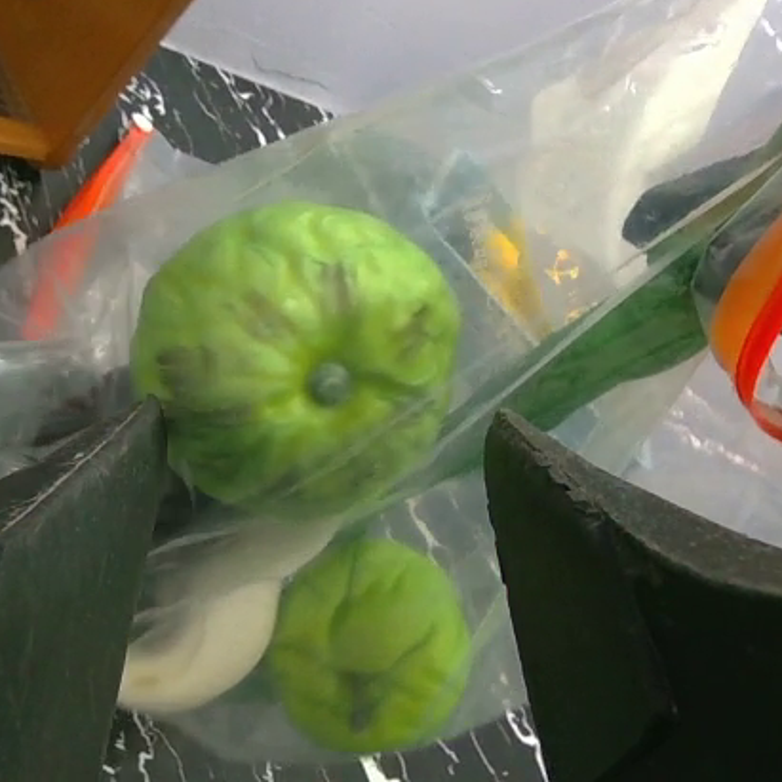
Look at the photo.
In the left-right direction, how far is the round green fruit seen at (293, 345) from the fingers?
=> Left: 5 millimetres
What advance is still needed to bring the fingertips level with the round green fruit seen at (293, 345)?
=> 13 millimetres
